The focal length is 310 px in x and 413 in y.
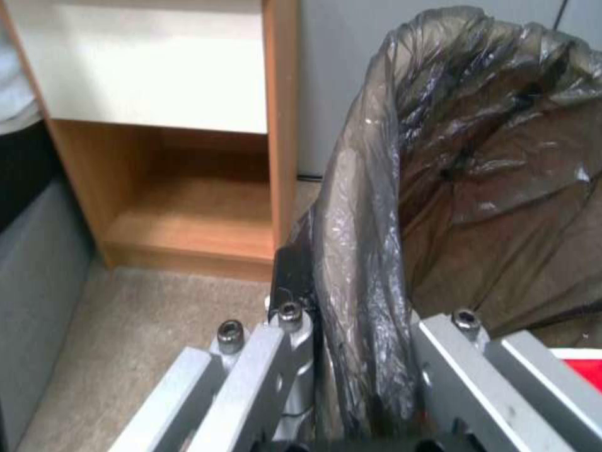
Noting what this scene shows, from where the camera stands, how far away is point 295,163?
30.55 inches

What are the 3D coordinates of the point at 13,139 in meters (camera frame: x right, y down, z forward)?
(-0.450, -0.101, 0.482)

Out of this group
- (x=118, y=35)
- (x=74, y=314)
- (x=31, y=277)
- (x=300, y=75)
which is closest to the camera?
(x=118, y=35)

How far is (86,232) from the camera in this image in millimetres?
674

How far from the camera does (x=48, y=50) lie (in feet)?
1.467

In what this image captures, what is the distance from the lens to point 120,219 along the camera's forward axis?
681 mm

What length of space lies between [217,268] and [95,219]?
0.839ft

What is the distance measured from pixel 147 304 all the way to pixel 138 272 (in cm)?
8.1

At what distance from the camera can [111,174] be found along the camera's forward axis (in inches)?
26.15

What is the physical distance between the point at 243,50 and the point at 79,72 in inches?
10.13

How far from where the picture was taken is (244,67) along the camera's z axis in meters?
0.430

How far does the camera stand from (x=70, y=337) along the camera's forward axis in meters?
0.573

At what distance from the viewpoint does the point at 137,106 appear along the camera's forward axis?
476mm

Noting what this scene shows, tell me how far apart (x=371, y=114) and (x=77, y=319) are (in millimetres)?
689

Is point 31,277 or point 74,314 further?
point 74,314

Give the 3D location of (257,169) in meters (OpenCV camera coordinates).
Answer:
(-0.113, -0.110, 0.812)

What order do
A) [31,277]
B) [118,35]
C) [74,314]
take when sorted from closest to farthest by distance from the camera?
[118,35] < [31,277] < [74,314]

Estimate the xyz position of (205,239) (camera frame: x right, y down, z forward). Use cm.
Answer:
(-20.0, 2.2, 65.5)

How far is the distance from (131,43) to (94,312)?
0.407 m

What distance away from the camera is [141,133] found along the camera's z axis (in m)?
0.753

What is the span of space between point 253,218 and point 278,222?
0.478ft

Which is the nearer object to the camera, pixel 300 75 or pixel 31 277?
pixel 31 277
